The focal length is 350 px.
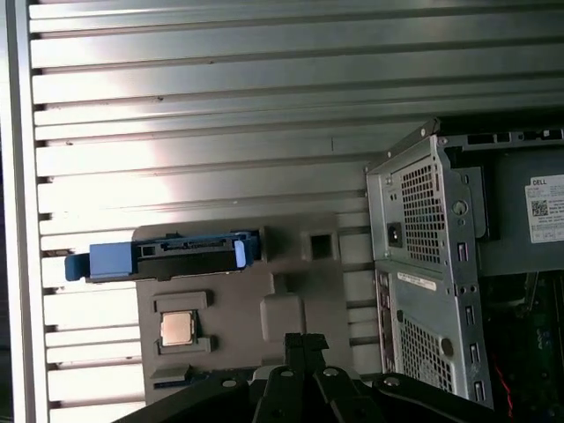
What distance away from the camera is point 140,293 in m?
0.365

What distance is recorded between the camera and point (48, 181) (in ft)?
1.241

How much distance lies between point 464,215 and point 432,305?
68mm

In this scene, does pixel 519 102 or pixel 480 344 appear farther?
pixel 519 102

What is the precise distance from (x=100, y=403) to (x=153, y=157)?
0.269 metres

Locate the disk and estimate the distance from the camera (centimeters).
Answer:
[172,256], 22.1 centimeters

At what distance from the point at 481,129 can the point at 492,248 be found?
76 millimetres

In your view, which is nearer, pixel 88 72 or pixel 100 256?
pixel 100 256

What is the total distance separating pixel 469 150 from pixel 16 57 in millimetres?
457

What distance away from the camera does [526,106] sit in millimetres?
391

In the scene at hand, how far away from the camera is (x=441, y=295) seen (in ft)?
0.734

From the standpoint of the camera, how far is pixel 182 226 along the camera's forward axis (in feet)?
1.229

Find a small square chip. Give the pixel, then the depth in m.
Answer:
[178, 328], 0.355 m

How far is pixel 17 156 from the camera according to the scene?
37.5cm

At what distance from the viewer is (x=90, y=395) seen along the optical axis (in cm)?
36.8

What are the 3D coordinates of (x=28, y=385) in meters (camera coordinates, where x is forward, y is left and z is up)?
(0.366, 0.266, -0.180)

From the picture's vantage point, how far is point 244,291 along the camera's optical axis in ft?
1.205

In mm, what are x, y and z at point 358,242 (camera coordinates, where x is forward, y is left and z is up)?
(379, -85, -30)

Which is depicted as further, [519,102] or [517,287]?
[519,102]
